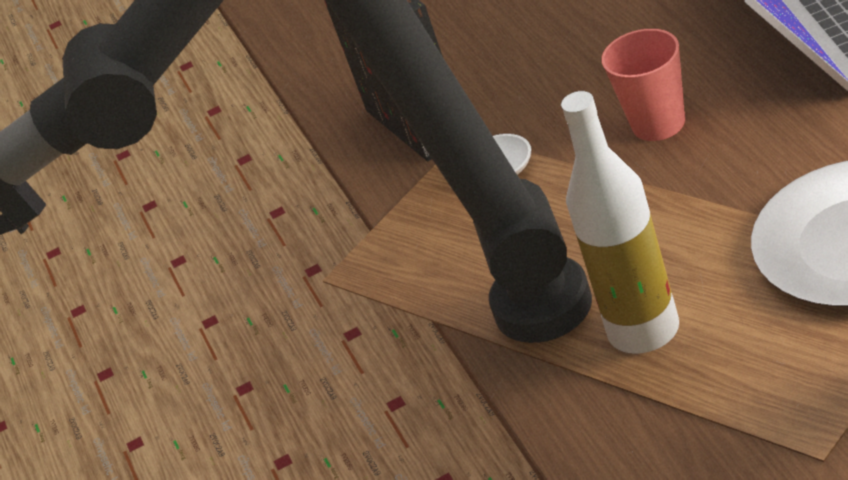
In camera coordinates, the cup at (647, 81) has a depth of 213 cm.
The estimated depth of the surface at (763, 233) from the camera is 201 cm.
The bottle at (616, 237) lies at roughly 185 cm from the camera.
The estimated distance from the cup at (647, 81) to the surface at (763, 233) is 24 cm.
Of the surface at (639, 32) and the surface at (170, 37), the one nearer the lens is the surface at (170, 37).
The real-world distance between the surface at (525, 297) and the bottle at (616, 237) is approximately 17 cm.
